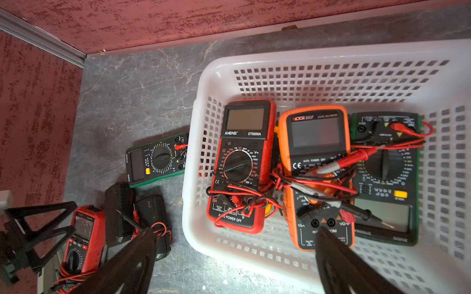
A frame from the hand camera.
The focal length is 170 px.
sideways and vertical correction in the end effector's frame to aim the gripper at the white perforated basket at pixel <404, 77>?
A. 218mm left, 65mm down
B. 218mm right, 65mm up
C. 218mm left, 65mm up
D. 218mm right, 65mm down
B. 218mm right, 65mm up

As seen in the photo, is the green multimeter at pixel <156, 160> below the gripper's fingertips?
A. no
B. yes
A. no

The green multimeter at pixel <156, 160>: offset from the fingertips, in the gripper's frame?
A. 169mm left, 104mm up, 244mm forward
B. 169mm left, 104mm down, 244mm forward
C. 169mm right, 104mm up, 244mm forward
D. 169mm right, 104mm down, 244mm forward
B. 169mm left, 104mm down, 244mm forward

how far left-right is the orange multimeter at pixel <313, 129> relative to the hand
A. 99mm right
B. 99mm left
A. 99mm right

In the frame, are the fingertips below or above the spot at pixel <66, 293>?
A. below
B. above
B. above

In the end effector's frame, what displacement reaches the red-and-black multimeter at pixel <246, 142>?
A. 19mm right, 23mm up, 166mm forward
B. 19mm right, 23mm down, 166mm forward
B. 19mm right, 23mm down, 166mm forward

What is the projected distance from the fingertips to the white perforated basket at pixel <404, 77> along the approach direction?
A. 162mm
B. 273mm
A. 162mm

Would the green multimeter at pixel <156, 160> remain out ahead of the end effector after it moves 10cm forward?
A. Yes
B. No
A. Yes

